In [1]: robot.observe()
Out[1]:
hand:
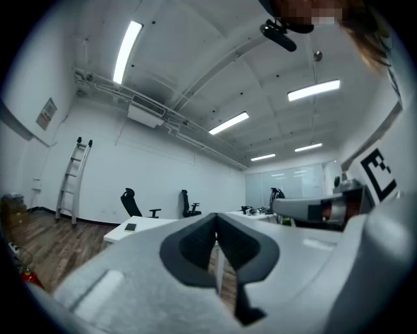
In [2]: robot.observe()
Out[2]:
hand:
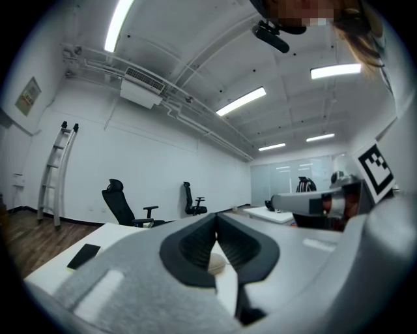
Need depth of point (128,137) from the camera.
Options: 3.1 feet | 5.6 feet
5.6 feet
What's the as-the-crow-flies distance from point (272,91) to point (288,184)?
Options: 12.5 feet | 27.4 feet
12.5 feet
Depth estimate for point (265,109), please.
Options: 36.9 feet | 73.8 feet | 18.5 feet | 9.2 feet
9.2 feet
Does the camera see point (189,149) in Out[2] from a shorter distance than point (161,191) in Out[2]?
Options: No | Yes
No
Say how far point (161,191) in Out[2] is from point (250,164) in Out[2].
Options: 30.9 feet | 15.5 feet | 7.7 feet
15.5 feet
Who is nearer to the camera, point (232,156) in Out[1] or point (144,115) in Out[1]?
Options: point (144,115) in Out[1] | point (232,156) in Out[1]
point (144,115) in Out[1]
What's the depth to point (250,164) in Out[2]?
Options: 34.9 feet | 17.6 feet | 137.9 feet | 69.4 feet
17.6 feet
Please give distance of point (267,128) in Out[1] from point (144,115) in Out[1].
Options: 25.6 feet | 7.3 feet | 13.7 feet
13.7 feet
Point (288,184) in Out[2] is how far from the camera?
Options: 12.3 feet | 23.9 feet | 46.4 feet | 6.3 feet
12.3 feet
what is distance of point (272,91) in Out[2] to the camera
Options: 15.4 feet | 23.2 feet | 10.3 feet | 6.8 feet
6.8 feet
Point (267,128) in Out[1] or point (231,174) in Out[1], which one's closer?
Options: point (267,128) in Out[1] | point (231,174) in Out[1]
point (267,128) in Out[1]
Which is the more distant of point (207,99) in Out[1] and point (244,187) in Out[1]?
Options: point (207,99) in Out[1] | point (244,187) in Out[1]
point (244,187) in Out[1]
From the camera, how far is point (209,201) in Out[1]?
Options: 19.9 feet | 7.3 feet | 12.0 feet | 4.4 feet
12.0 feet
